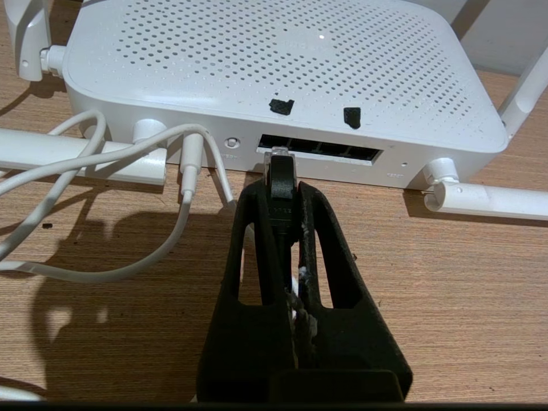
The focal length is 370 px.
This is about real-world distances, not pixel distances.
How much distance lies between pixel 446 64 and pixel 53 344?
0.222 meters

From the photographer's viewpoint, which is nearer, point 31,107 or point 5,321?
point 5,321

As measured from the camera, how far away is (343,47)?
18.7cm

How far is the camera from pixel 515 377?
6.38 inches

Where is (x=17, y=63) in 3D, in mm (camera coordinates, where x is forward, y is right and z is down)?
(145, -106, -59)

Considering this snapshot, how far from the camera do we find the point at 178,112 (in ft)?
0.462

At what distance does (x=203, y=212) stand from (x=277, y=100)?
5.6 centimetres

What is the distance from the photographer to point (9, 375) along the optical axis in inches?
4.32

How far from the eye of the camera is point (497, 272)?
0.621 ft

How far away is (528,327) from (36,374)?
20.4 centimetres

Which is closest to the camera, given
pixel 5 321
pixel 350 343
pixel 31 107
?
pixel 350 343

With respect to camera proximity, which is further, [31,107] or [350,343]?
[31,107]

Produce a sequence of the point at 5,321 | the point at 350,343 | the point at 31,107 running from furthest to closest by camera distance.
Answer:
the point at 31,107 > the point at 5,321 > the point at 350,343

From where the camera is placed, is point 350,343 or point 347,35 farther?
point 347,35

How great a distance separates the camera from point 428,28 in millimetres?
217

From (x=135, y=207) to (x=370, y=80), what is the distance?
0.403 ft

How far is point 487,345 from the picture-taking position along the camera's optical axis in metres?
0.167

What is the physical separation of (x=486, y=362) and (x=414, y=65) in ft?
0.472

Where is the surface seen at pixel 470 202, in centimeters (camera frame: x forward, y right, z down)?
(17.1, 8.7, -0.1)

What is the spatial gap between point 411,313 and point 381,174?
2.63 inches

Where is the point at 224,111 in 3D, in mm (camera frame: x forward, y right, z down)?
(146, -20, -37)

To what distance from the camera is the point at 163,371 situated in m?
0.122

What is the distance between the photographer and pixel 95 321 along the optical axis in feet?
0.408
